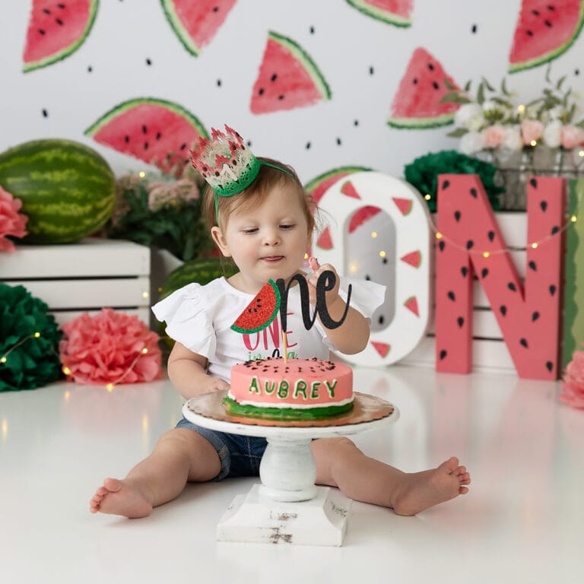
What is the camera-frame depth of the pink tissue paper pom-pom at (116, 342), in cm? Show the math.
Edge pixels: (59, 347), (159, 346)
True span across the line of sight ~ 33.3 cm
Span in the image = sqrt((159 - 59)**2 + (347 - 346)**2) = 100 px
Focal length ~ 990 px
Depth = focal length * true span / span in the image = 990 * 33.3 / 100 = 329.7 cm
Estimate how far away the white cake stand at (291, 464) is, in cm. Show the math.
Edge pixels: (183, 417), (398, 417)
True span across the line of sight ~ 39.6 cm
Span in the image = 398 - 183 = 215 px
Depth = focal length * true span / span in the image = 990 * 39.6 / 215 = 182.3 cm
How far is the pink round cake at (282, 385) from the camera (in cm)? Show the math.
Edge pixels: (229, 389), (353, 389)
True span across the line of sight ~ 22.0 cm
Span in the image = 353 - 229 = 124 px
Depth = focal length * true span / span in the image = 990 * 22.0 / 124 = 175.6 cm
